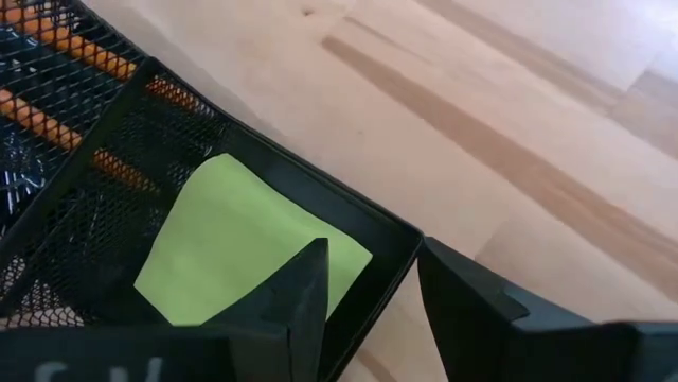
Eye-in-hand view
From the current fingertip position, the orange pencil at 64,44 is reached by moving 13 cm to the left, 6 cm up and 6 cm forward.
